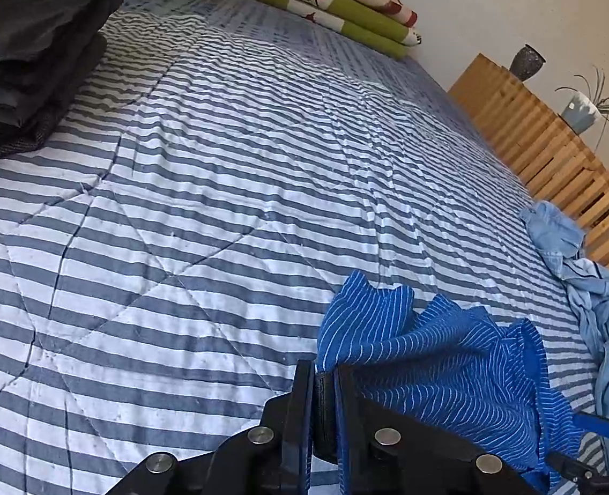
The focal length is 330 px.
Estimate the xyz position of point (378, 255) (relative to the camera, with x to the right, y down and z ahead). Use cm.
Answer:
(7.4, 0.7, 32.6)

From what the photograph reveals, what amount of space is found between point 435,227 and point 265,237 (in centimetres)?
24.7

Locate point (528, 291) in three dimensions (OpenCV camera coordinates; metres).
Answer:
(0.362, 0.062, 0.444)

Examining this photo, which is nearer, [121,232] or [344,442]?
[344,442]

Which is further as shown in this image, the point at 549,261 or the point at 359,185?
the point at 549,261

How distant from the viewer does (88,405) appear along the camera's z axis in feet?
0.472

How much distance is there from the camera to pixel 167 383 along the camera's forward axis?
6.87 inches

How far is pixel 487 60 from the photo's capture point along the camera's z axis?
43.80 inches

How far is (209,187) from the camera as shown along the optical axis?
0.287 meters

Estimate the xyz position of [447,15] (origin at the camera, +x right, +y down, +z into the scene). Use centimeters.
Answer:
(71.1, -124.4, 129.9)

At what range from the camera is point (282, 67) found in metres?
0.531

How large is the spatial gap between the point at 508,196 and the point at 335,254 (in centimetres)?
62.5

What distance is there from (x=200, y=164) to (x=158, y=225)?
8.4 cm

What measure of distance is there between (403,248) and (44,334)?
0.343 meters

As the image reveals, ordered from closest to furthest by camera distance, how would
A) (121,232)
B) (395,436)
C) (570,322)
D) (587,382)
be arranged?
(395,436) < (121,232) < (587,382) < (570,322)

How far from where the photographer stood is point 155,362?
17.9cm

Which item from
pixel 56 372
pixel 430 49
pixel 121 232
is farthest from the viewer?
pixel 430 49

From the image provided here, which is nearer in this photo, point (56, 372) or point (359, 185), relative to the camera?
point (56, 372)

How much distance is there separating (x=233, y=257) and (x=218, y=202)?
0.059m

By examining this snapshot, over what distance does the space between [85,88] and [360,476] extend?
44.4 centimetres

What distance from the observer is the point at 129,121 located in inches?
11.79

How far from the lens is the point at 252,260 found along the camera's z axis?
10.25 inches

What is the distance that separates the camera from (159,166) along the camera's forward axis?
27.5 centimetres
